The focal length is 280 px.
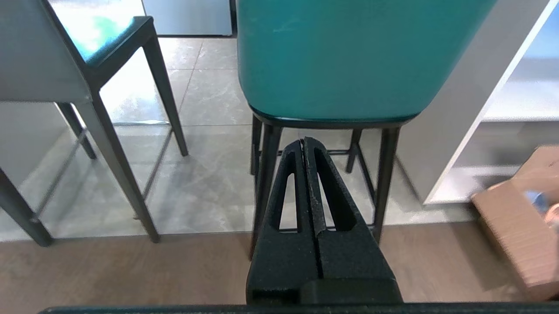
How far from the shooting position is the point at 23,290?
822 mm

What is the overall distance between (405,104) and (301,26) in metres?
0.254

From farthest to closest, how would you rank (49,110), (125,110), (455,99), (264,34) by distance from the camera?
1. (125,110)
2. (49,110)
3. (455,99)
4. (264,34)

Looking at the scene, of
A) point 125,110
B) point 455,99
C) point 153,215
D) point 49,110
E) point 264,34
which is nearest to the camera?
point 264,34

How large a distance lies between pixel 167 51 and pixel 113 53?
1510 millimetres

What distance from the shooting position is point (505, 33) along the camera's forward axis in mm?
627

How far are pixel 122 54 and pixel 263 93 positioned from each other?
1.494ft

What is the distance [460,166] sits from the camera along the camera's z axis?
1.078 metres

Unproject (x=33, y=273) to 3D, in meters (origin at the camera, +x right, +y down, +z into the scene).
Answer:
(-0.763, 0.360, 0.857)

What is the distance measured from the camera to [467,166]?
1.078 meters

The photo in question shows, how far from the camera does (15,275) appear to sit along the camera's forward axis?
85.1cm

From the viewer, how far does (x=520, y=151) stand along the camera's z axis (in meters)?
1.149

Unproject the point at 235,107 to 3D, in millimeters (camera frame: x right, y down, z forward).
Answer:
(-250, -273, 1534)

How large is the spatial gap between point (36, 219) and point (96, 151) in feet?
1.479

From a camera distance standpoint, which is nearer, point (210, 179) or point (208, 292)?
point (208, 292)

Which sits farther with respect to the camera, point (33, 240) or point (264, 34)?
point (33, 240)

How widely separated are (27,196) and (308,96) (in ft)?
3.926

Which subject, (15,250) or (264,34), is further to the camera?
(15,250)

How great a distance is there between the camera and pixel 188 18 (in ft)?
6.859

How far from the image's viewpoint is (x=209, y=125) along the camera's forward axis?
1.412m

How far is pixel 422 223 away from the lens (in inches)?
40.74

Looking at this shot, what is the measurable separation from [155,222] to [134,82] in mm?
1072

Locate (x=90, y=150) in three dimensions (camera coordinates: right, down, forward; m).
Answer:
(-0.814, -0.027, 1.186)
